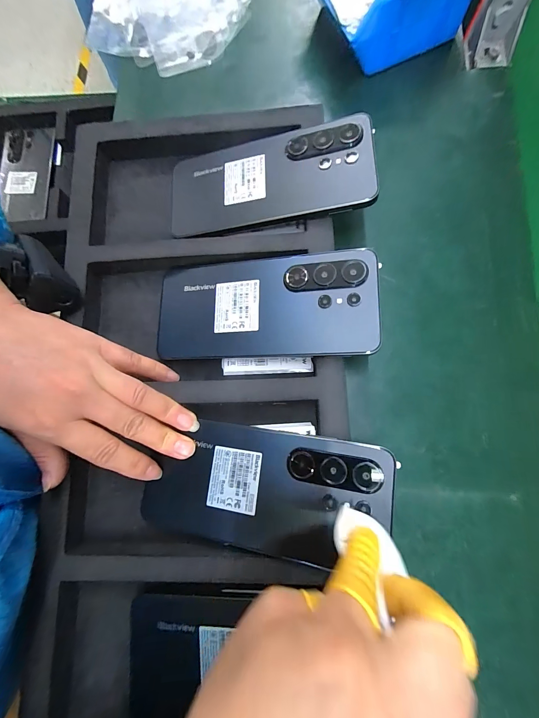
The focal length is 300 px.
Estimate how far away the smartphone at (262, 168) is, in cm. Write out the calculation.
Edges: (172, 196), (374, 157)
Actual span parallel to the image plane ≈ 16.7 cm
Span in the image = √((374 - 172)² + (196 - 157)²) = 206 px
Distance from the camera = focal length · actual span / span in the image = 300 · 16.7 / 206 = 24.3 cm
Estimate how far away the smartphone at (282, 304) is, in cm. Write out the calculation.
Edges: (160, 306), (379, 302)
Actual span parallel to the image plane ≈ 16.4 cm
Span in the image = √((379 - 160)² + (306 - 302)²) = 219 px
Distance from the camera = focal length · actual span / span in the image = 300 · 16.4 / 219 = 22.5 cm
